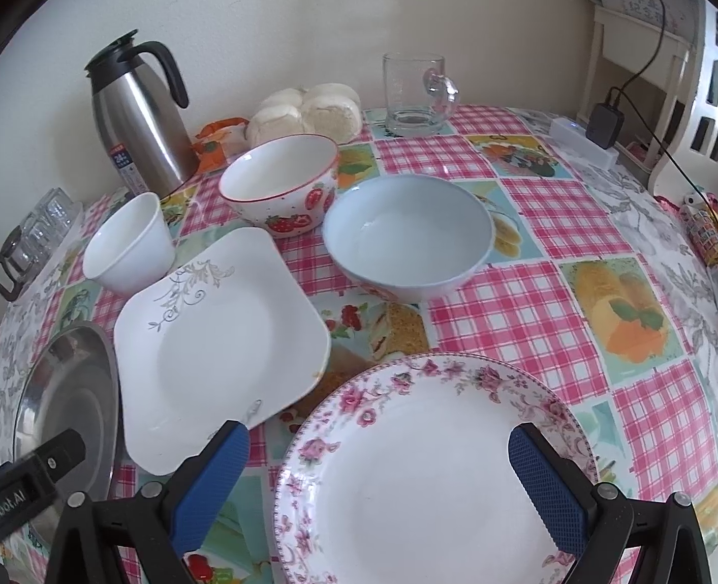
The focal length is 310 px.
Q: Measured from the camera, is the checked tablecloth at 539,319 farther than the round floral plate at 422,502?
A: Yes.
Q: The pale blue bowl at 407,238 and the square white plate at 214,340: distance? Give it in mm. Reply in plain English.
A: The pale blue bowl at 407,238 and the square white plate at 214,340 sit about 169 mm from each other.
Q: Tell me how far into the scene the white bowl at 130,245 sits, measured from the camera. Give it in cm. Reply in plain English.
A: The camera sees the white bowl at 130,245 at a depth of 22.9 cm.
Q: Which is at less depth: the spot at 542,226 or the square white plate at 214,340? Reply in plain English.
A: In this photo, of the spot at 542,226 and the square white plate at 214,340, the one closer to the camera is the square white plate at 214,340.
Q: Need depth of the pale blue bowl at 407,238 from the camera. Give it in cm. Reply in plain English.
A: The pale blue bowl at 407,238 appears at a camera distance of 23.5 cm.
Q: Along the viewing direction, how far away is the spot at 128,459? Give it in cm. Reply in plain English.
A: The spot at 128,459 lies at roughly 17.4 cm from the camera.
